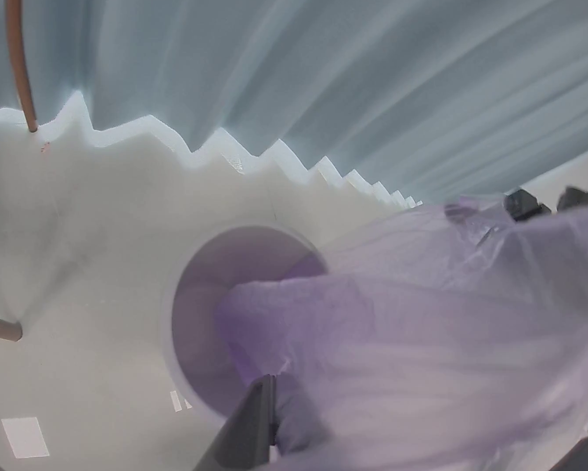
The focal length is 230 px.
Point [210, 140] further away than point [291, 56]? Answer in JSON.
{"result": true}
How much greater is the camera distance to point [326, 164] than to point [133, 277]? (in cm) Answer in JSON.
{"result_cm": 52.9}
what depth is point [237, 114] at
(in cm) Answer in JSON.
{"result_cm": 53.5}
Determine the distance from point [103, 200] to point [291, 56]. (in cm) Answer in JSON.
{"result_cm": 47.3}
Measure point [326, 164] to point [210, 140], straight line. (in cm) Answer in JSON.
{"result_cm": 45.7}
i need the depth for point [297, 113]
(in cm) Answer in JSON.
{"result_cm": 49.0}
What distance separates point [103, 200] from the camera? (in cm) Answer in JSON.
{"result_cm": 34.9}
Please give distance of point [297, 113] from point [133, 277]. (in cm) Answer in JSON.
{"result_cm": 48.0}
